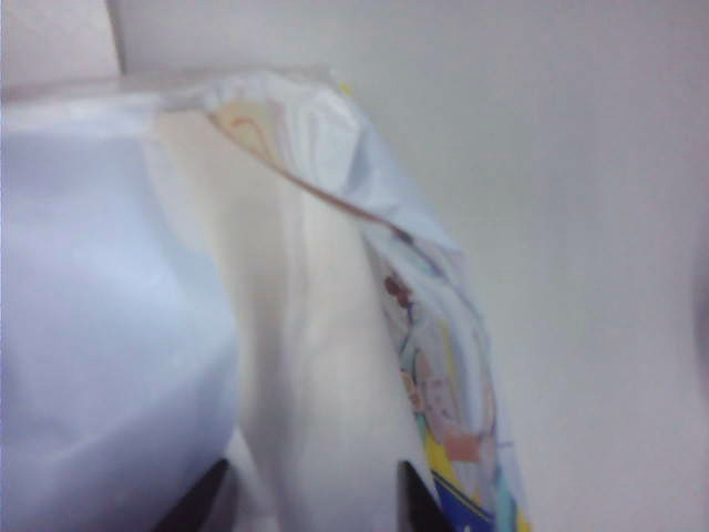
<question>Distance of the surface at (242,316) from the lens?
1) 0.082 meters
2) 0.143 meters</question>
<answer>2)</answer>
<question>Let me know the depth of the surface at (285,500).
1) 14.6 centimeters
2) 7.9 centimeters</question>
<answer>1)</answer>
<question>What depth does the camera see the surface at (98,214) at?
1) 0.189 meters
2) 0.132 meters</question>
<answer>2)</answer>
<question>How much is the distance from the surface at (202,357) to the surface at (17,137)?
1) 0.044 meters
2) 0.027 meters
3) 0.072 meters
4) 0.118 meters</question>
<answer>3)</answer>
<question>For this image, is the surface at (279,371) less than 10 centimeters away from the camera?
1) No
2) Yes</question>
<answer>1)</answer>
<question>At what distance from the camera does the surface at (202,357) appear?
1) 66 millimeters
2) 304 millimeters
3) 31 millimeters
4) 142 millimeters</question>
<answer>4)</answer>
